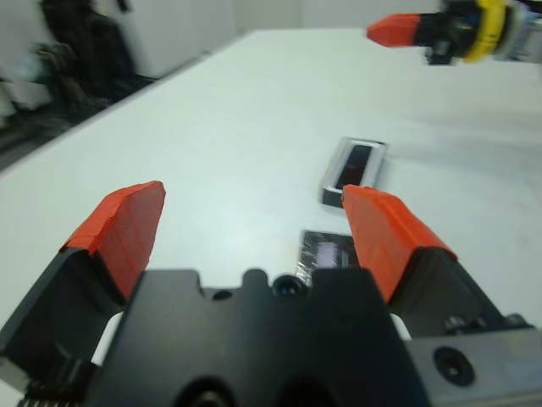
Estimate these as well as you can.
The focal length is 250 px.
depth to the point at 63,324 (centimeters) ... 6.6
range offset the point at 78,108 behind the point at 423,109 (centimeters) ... 180.2
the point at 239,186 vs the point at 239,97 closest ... point at 239,186
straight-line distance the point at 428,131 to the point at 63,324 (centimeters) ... 46.6
